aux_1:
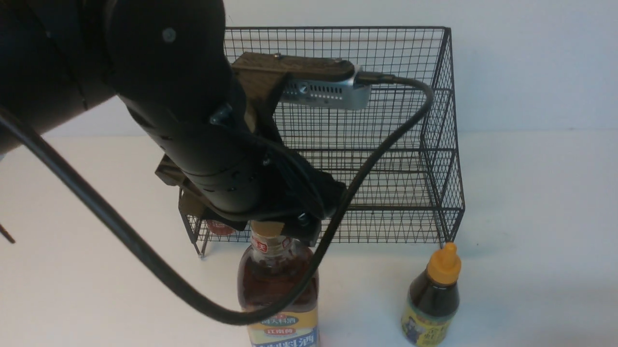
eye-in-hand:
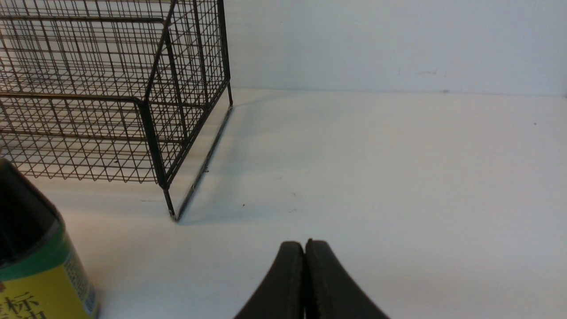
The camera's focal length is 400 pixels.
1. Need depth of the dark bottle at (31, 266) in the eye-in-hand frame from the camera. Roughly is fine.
22 centimetres.
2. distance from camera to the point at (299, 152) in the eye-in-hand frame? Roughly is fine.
46 centimetres.
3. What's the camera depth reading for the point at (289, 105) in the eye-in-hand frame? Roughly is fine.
56 centimetres.
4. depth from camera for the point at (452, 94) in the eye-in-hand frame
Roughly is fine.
58 centimetres.
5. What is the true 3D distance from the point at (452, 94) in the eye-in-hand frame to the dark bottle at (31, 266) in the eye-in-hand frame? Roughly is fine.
54 centimetres.
